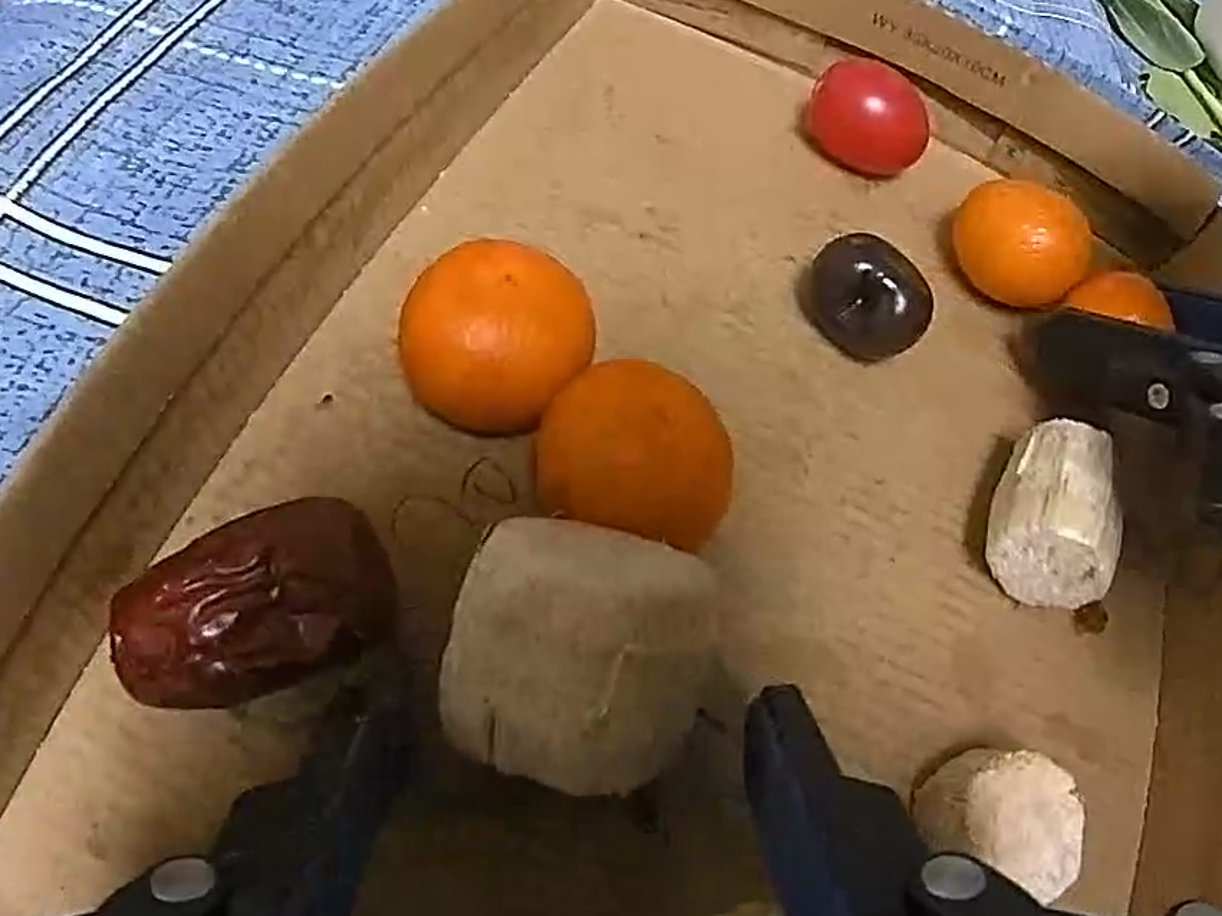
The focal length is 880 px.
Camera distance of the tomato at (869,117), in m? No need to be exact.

0.20 meters

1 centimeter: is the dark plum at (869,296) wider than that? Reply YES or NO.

YES

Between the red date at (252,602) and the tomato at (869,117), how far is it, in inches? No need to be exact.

7 inches

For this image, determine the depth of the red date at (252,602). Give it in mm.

112 millimeters

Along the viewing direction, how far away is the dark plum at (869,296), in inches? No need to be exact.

7 inches

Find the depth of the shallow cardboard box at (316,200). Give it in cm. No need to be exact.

15 centimeters

